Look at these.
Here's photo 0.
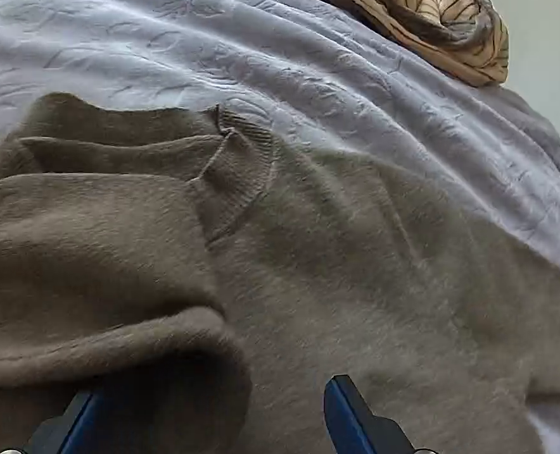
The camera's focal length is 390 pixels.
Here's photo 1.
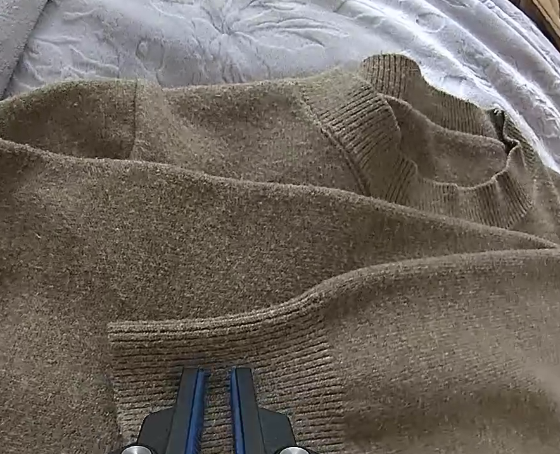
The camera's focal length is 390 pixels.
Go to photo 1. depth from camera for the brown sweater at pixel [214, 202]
13.4 centimetres
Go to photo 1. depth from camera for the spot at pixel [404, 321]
14.2 centimetres
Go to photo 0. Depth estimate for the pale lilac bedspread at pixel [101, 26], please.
23.6 centimetres
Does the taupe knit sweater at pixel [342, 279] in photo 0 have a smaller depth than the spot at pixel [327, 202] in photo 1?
no
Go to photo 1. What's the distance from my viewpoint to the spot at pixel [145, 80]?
15.3 centimetres
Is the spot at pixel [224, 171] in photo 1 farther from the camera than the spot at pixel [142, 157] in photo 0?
no
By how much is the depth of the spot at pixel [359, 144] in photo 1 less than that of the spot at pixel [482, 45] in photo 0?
26.7 centimetres
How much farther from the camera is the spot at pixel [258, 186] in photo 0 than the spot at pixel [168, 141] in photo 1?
5.4 centimetres
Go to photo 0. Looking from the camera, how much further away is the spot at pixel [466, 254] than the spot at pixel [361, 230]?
3.4 centimetres
